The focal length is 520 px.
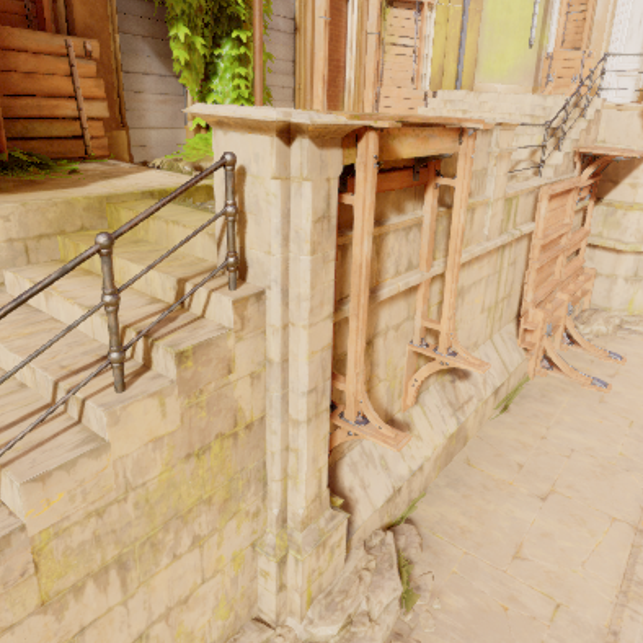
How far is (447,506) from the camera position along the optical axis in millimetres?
6567

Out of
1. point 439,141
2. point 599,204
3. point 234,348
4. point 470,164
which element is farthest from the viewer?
point 599,204

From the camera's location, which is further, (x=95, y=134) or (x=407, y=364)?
(x=95, y=134)

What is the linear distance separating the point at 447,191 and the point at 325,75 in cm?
659

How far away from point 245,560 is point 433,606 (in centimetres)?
198

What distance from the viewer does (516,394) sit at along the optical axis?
8783mm

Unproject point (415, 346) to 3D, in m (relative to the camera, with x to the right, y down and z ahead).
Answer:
(1.16, 0.29, 6.23)

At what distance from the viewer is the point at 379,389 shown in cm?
604

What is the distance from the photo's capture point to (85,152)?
7.78 m

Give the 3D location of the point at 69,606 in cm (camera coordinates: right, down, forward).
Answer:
(-146, 167, 354)

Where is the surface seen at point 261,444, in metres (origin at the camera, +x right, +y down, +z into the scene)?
(-0.45, 0.99, 4.50)

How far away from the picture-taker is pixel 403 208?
215 inches

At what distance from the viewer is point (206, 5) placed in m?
8.58

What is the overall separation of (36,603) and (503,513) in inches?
196

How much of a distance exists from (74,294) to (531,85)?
1696 cm

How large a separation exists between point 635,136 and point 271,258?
10517 millimetres

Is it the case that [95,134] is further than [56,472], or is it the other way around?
[95,134]

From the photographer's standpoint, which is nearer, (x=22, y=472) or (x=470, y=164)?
(x=22, y=472)

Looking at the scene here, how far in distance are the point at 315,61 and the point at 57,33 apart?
548cm

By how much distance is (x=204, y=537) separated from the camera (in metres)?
4.30

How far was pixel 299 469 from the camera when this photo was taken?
15.1 ft

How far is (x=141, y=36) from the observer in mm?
8235

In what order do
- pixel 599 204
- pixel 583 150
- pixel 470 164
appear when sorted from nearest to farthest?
pixel 470 164, pixel 583 150, pixel 599 204
